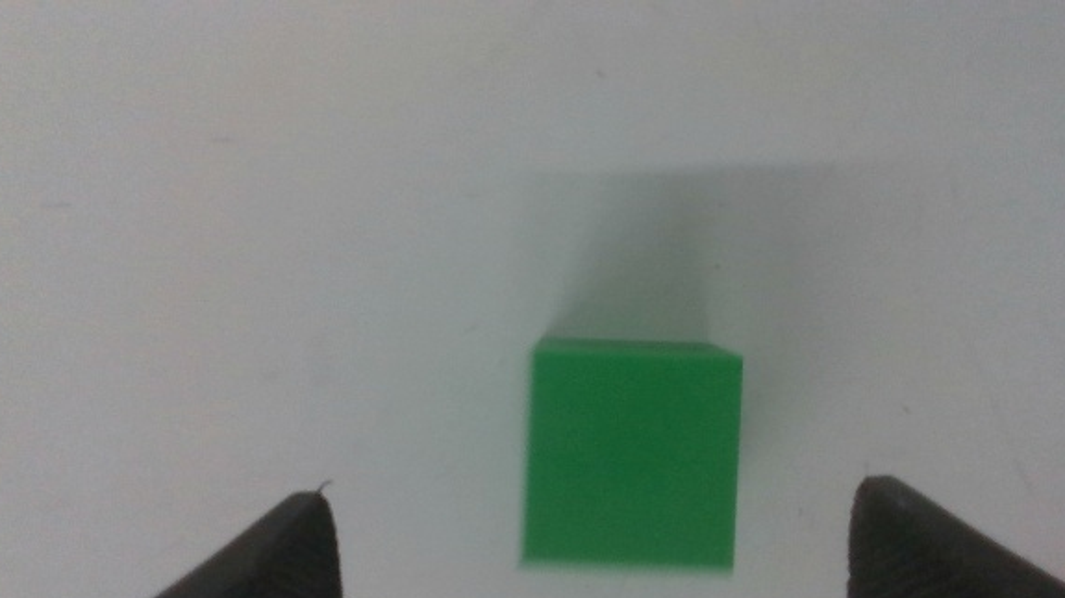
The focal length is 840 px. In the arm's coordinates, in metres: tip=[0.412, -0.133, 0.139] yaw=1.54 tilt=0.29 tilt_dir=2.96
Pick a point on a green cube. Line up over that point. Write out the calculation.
Green cube: at (636, 400)
Going straight down, the gripper lands at: (569, 440)
Gap right in the picture ~ 0.016 m
Gap up in the picture ~ 0.009 m
Picture right, in the arm's axes = (cos(yaw), sin(yaw)) = (cos(1.54), sin(1.54)) = (0.031, 1.000)
Picture up, in the arm's axes = (-sin(yaw), cos(yaw)) = (-1.000, 0.031)
Move = gap right * picture right + gap up * picture up = 0.016 * (0.031, 1.000) + 0.009 * (-1.000, 0.031) = (-0.009, 0.016) m
Goal = tip + move = (0.412, -0.133) + (-0.009, 0.016) = (0.403, -0.117) m
Distance to move = sqrt((-0.009)**2 + 0.016**2) = 0.018 m
Already lined up (within 0.02 m)? 0.018 < 0.02, so yes
